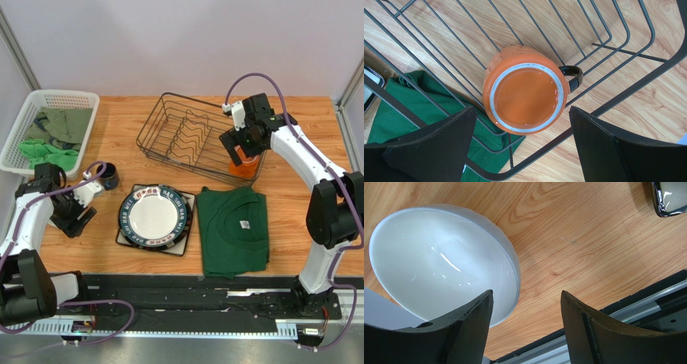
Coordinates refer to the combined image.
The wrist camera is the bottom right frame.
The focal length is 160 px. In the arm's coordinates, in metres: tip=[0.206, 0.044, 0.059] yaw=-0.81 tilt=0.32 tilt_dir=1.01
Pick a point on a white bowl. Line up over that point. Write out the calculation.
White bowl: pixel (439, 258)
Going straight down, the gripper lands at: (531, 265)
Gap right in the picture ≈ -0.097 m
Gap up in the picture ≈ 0.017 m
Picture right, in the arm's axes = (cos(yaw), sin(yaw)) = (cos(-0.81), sin(-0.81)) = (0.689, -0.724)
Picture up, in the arm's axes = (-sin(yaw), cos(yaw)) = (0.724, 0.689)
Move = gap right * picture right + gap up * picture up = -0.097 * (0.689, -0.724) + 0.017 * (0.724, 0.689) = (-0.055, 0.082) m
Target = tip + move = (0.206, 0.044) + (-0.055, 0.082) = (0.151, 0.126) m
Length of the move = sqrt((-0.055)^2 + 0.082^2) = 0.099 m
Lined up before the move (within 0.02 m)? 0.099 >= 0.02, so no
